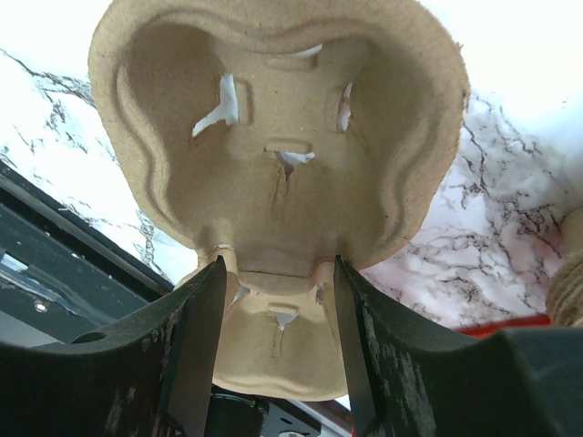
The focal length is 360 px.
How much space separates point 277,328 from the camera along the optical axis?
0.684 ft

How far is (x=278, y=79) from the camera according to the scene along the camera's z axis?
0.444 feet

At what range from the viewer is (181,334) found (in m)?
0.089

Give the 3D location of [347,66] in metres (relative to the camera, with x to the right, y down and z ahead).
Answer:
(0.019, -0.054, 0.126)

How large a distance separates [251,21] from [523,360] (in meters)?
0.085

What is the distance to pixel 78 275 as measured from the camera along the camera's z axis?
249mm

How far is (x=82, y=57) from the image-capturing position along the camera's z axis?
5.64 inches

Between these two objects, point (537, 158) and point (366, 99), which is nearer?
point (366, 99)

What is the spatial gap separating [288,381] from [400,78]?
0.168 m

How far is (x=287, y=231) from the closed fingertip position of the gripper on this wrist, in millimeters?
16

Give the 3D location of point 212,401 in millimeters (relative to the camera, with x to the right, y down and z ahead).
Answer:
(-70, 157, 306)

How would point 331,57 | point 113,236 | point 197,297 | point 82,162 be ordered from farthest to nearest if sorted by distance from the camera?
point 113,236
point 82,162
point 331,57
point 197,297

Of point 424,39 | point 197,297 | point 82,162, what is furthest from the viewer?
point 82,162

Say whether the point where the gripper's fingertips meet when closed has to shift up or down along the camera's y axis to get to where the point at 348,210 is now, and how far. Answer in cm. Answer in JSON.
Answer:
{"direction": "up", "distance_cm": 2.4}

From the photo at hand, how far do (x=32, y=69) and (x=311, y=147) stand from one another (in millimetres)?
123

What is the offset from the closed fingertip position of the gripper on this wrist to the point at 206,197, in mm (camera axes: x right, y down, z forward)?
(-31, -29, 2)

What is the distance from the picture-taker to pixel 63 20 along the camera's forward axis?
135 mm

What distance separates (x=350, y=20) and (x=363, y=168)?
70 mm

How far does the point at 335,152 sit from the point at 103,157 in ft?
0.375

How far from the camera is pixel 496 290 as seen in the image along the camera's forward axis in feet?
0.667

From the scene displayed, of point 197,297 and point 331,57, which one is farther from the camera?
point 331,57

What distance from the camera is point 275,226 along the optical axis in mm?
155

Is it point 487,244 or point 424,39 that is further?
point 487,244

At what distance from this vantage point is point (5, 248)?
0.778 feet

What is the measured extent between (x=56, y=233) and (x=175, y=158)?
0.483 feet

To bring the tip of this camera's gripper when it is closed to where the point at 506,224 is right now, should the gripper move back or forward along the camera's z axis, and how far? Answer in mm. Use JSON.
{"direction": "forward", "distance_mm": 22}

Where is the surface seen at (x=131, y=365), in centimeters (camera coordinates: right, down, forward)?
(-2.8, 2.5, 6.2)
